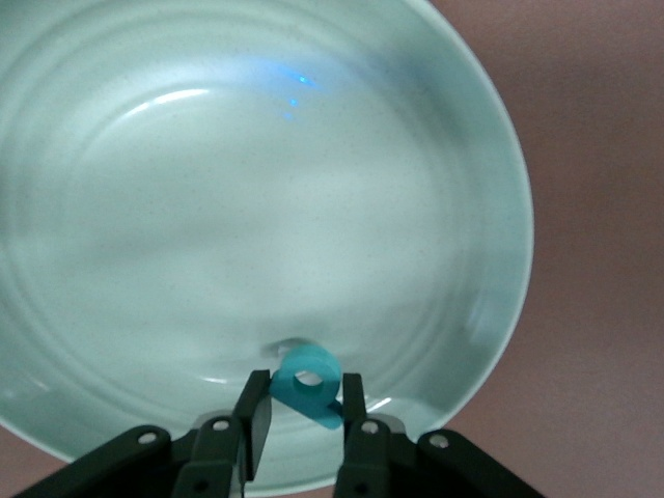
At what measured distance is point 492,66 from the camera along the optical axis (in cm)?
12.4

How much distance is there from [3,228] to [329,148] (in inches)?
4.41

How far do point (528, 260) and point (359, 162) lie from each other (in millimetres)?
61

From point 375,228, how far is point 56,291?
0.12 m

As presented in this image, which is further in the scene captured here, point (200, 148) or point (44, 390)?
point (44, 390)

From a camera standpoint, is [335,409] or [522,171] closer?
[522,171]

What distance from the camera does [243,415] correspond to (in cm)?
12.6

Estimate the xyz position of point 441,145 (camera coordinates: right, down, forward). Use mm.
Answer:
(33, -32, 123)

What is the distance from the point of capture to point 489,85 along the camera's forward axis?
104mm

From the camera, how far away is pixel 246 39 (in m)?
0.11

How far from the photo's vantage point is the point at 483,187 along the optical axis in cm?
12.3

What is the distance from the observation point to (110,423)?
0.17 metres

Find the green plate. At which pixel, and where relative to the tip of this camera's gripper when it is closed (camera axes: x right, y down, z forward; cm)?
(260, 186), offset (-1.4, -8.1, -2.9)

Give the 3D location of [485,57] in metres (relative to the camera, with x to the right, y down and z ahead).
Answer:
(0.046, -0.060, 0.123)

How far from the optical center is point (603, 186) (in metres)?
0.14

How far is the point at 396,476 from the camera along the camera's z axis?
105mm

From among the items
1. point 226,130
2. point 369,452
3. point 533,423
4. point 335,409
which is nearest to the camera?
point 369,452

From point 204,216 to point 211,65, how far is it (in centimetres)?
4.8
